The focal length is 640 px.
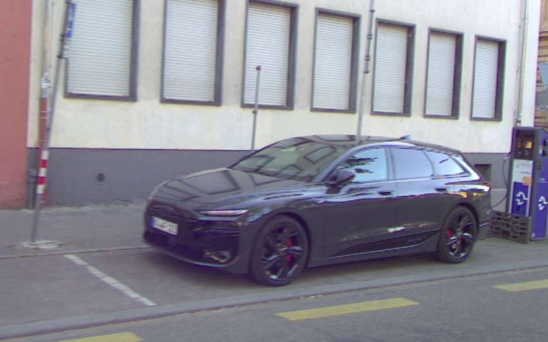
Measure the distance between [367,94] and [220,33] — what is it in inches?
166

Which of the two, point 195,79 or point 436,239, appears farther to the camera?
point 195,79

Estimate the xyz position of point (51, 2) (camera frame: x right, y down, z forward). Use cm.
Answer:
(-351, -258, 962)

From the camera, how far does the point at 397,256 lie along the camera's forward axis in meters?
8.52

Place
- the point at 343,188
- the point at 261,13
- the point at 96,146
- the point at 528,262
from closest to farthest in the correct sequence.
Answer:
the point at 343,188
the point at 528,262
the point at 96,146
the point at 261,13

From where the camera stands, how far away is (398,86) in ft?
51.2

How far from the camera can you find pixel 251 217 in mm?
6536

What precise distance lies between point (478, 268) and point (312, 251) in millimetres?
2406

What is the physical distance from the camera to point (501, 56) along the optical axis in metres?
18.0

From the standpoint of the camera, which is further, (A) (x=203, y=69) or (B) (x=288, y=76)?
(B) (x=288, y=76)

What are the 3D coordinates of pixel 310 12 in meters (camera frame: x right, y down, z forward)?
(0.71, -3.13, 13.30)

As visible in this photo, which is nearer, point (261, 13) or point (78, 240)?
point (78, 240)

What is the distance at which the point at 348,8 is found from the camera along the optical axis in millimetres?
14033

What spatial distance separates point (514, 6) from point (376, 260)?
484 inches

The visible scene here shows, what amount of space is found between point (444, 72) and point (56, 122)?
33.8 feet

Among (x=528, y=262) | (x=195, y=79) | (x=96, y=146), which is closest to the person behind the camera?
(x=528, y=262)

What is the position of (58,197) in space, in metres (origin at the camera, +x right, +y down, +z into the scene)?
(-3.50, 0.42, 10.03)

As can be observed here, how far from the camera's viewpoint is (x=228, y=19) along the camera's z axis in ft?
39.3

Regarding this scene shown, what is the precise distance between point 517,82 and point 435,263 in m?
11.5

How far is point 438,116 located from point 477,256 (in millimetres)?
7931

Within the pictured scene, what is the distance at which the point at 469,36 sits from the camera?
55.5 feet

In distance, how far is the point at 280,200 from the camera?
6.74 m

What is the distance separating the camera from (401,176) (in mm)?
7958
